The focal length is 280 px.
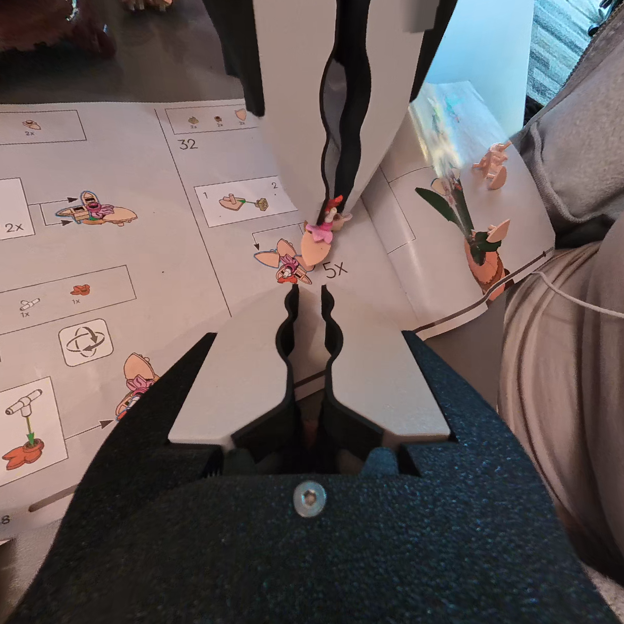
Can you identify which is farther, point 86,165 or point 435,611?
point 86,165

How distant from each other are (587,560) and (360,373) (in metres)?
0.216

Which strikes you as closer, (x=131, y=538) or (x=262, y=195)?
(x=131, y=538)

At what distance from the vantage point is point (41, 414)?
104mm

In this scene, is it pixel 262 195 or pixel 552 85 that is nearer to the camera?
pixel 262 195

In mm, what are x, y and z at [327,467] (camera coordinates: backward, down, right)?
(-131, 71, 7)

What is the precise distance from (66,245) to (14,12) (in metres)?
0.099

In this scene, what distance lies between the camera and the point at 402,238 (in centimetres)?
16.6

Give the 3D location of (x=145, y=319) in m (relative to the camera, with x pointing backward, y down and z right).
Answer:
(-0.123, 0.003, -0.074)

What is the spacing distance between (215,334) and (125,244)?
74mm

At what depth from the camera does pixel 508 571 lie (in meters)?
0.043

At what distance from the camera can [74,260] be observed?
120 millimetres

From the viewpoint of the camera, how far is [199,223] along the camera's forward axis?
14.2 cm

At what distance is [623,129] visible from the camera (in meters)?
0.190

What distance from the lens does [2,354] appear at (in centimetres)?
10.5

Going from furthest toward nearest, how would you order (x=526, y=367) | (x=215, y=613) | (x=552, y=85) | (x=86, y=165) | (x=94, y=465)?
(x=552, y=85), (x=526, y=367), (x=86, y=165), (x=94, y=465), (x=215, y=613)

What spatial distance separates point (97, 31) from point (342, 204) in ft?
0.493

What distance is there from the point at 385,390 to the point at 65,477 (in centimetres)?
11.9

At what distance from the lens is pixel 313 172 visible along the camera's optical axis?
11.6cm

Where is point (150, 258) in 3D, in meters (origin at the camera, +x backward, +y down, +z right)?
(-0.130, -0.025, -0.076)

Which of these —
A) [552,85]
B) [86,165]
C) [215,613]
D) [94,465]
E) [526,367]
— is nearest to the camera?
[215,613]

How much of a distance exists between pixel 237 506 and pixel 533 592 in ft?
0.150

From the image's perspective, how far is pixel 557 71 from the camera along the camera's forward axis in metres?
1.919
